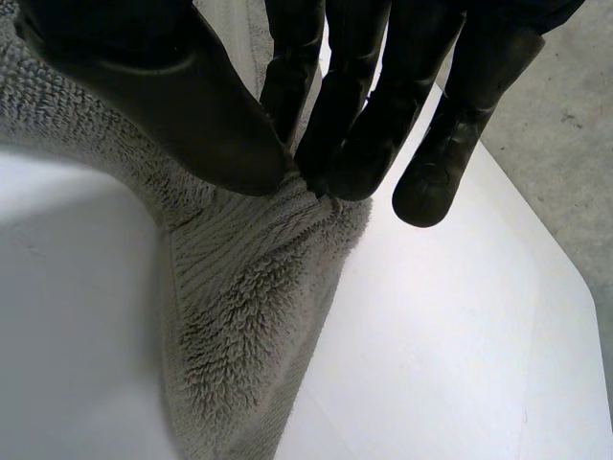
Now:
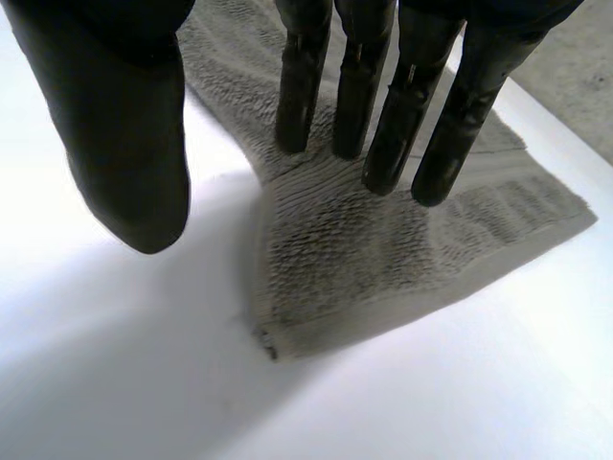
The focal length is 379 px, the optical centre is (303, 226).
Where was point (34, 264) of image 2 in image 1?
out of view
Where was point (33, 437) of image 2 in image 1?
out of view
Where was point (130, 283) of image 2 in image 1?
out of view
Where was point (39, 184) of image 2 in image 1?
out of view
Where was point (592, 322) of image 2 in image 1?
[372, 295]
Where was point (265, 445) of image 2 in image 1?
out of view
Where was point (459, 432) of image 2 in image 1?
out of view
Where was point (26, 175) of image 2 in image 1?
out of view
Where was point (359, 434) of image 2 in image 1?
out of view
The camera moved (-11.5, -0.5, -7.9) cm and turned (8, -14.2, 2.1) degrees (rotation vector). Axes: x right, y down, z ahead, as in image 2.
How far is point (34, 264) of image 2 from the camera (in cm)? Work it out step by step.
In image 1: out of view, so can't triangulate
Estimated depth ≈ 14.2 cm
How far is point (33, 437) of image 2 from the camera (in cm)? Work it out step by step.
In image 1: out of view, so can't triangulate
Estimated depth ≈ 11.7 cm
